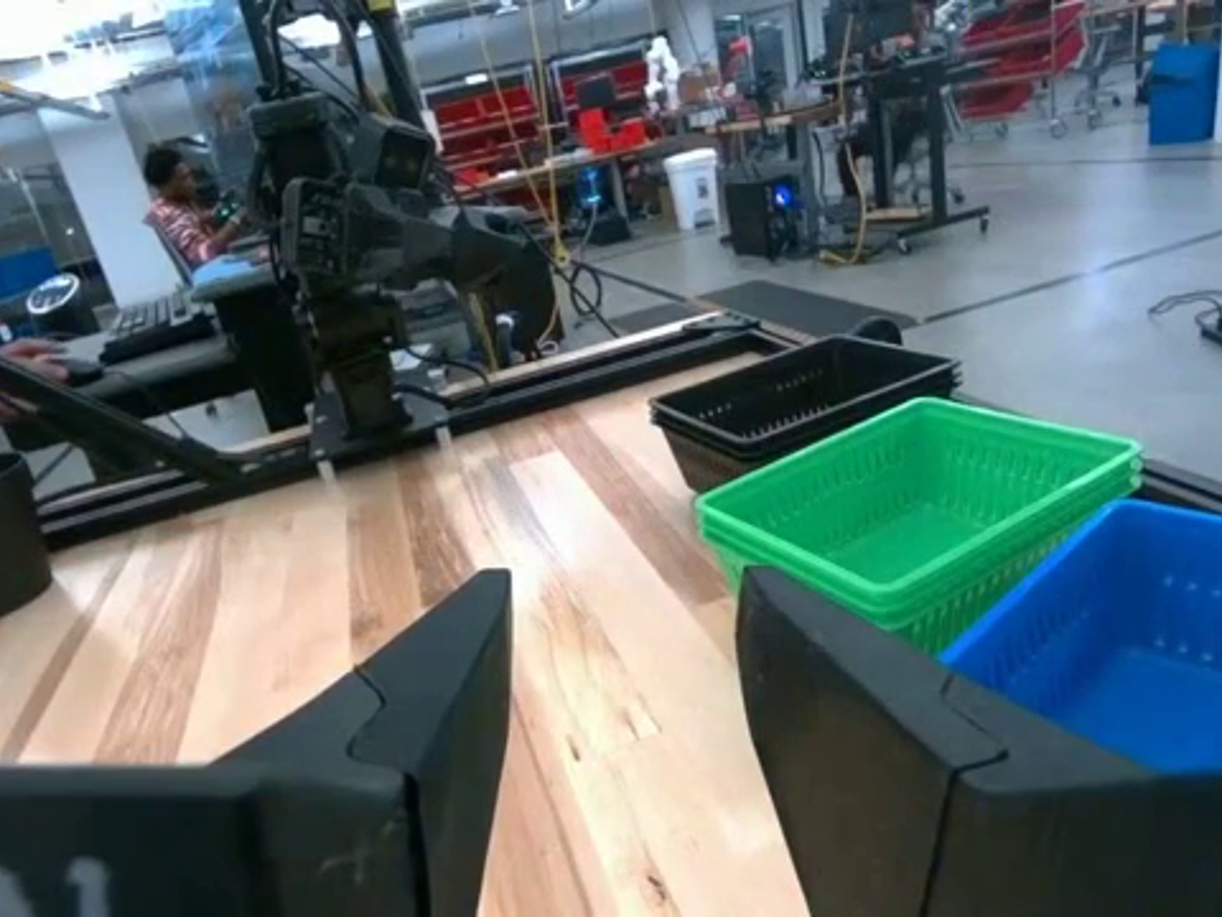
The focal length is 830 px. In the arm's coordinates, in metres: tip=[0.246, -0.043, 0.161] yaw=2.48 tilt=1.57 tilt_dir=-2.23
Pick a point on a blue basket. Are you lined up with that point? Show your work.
Blue basket: at (1169, 638)
Going straight down, the gripper lands: below the picture
Error right in the picture: about 0.189 m
Error up in the picture: about 0.165 m
Picture right, in the arm's axes = (cos(yaw), sin(yaw)) = (cos(2.48), sin(2.48)) = (-0.789, 0.614)
Picture up, in the arm's axes = (-sin(yaw), cos(yaw)) = (-0.614, -0.789)
Move = error right * picture right + error up * picture up = 0.189 * (-0.789, 0.614) + 0.165 * (-0.614, -0.789) = (-0.250, -0.014) m
New position = tip + move = (0.246, -0.043) + (-0.250, -0.014) = (-0.004, -0.057) m
Distance to move = sqrt((-0.250)^2 + (-0.014)^2) = 0.250 m
Lined up (within 0.02 m)? 0.250 >= 0.02, so no
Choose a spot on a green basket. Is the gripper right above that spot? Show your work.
Green basket: at (915, 510)
Going straight down, the gripper lands: below the picture
Error right in the picture: about 0.152 m
Error up in the picture: about 0.306 m
Picture right, in the arm's axes = (cos(yaw), sin(yaw)) = (cos(2.48), sin(2.48)) = (-0.789, 0.614)
Picture up, in the arm's axes = (-sin(yaw), cos(yaw)) = (-0.614, -0.789)
Move = error right * picture right + error up * picture up = 0.152 * (-0.789, 0.614) + 0.306 * (-0.614, -0.789) = (-0.308, -0.148) m
New position = tip + move = (0.246, -0.043) + (-0.308, -0.148) = (-0.062, -0.191) m
Distance to move = sqrt((-0.308)^2 + (-0.148)^2) = 0.342 m
Lined up (within 0.02 m)? 0.342 >= 0.02, so no
